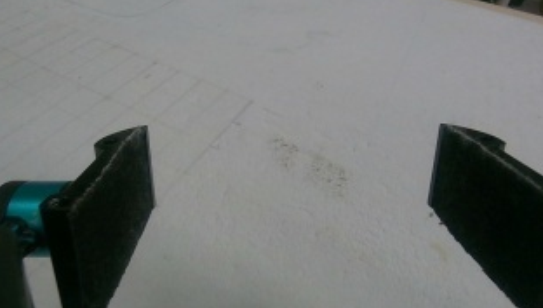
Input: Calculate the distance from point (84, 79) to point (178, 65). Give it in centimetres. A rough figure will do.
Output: 6 cm
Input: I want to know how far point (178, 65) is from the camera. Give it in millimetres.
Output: 262 mm
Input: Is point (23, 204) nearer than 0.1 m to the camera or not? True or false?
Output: true
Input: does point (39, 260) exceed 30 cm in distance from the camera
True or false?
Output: false
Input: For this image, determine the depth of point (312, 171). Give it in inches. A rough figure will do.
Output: 8 in
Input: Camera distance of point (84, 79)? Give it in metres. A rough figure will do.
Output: 0.24 m
